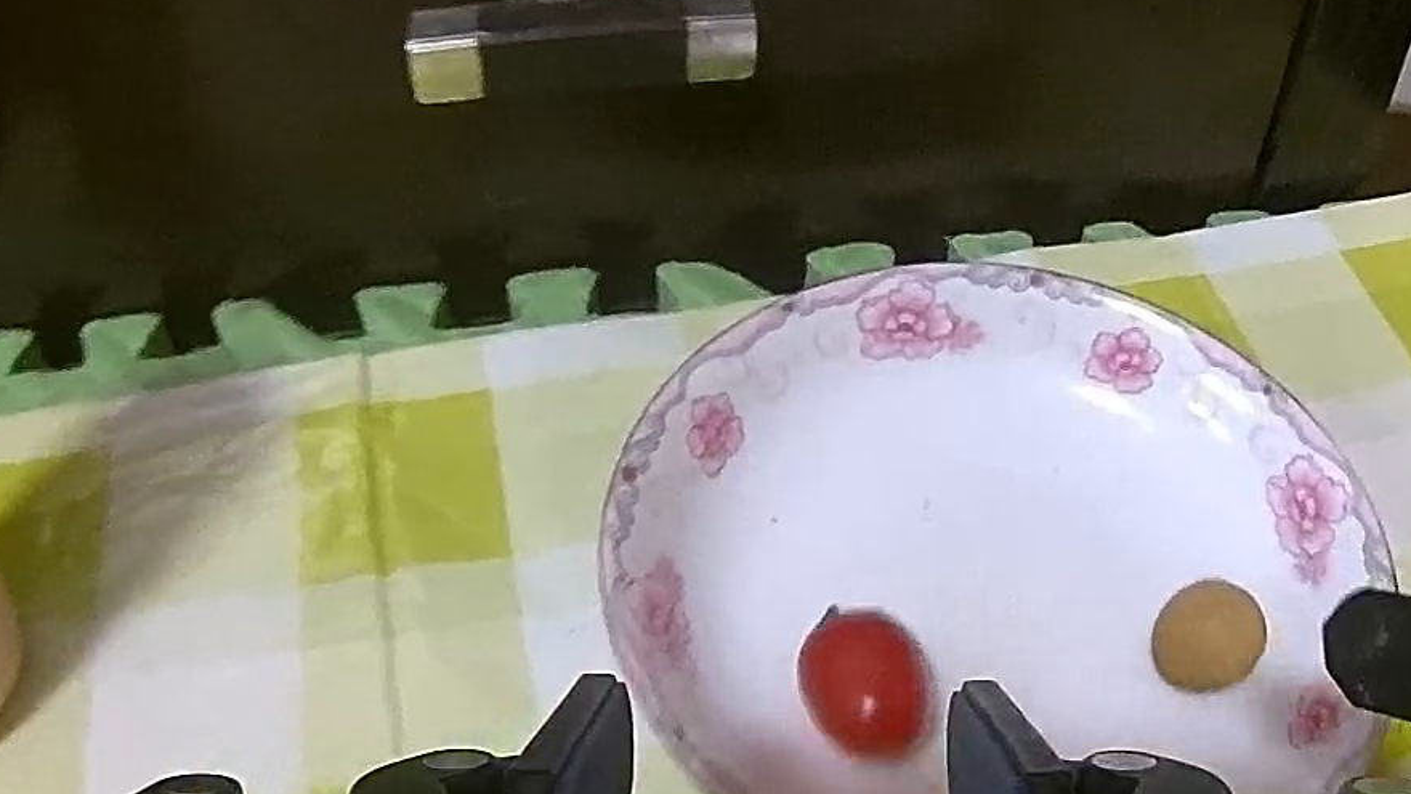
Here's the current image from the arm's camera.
From the camera's view, to reach the small red tomato at <858, 661>, which way must the brown fruit at <1204, 639> travel horizontally?

left

Does the small red tomato at <858, 661> measure wider than 38mm? (yes/no)

No

